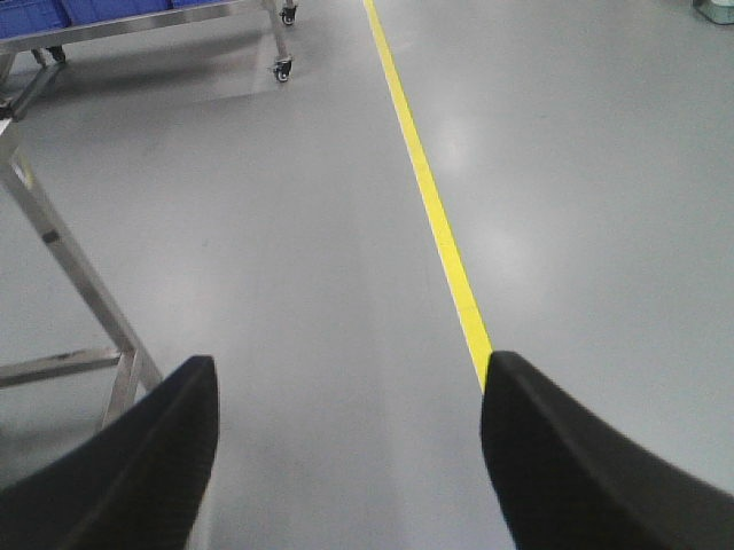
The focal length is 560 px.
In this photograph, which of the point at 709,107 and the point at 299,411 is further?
the point at 709,107

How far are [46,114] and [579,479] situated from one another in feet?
10.485

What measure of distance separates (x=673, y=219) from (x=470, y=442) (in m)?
0.930

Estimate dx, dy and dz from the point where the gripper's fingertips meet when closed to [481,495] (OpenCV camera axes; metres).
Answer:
(0.251, 0.456, 1.004)

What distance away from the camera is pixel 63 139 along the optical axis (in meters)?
2.569

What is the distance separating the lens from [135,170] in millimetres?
2274

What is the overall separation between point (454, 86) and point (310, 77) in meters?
0.707

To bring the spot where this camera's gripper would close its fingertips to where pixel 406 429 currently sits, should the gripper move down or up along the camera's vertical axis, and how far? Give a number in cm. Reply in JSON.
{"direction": "down", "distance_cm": 36.7}

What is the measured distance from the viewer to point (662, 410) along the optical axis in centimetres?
119.9

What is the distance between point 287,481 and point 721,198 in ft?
4.763

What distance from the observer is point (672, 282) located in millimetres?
1458

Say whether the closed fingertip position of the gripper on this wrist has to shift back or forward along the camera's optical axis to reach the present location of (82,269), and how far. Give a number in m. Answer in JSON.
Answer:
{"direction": "forward", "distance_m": 1.025}

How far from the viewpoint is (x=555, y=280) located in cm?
152.1

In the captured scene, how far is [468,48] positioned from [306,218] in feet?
4.481

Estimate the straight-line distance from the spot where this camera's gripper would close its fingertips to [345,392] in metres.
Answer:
1.267

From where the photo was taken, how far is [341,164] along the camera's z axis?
2.104 m

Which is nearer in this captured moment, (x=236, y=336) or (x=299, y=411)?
(x=299, y=411)

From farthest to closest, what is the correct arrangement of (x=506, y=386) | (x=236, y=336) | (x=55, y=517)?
(x=236, y=336)
(x=506, y=386)
(x=55, y=517)

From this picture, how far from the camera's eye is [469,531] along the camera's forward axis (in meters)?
1.077

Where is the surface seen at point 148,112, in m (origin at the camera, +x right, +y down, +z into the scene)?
(-0.955, -0.636, 2.655)

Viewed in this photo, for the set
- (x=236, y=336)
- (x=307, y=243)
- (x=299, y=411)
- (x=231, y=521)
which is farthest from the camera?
(x=307, y=243)

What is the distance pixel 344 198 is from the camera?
1.936 m

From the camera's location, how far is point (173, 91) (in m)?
2.801

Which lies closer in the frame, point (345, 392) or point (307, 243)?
point (345, 392)

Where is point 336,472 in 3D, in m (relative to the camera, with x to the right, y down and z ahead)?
(-0.036, 0.473, 1.202)

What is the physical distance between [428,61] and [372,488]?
205.0 cm

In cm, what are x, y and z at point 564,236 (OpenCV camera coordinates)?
(60.9, -3.6, 164.1)
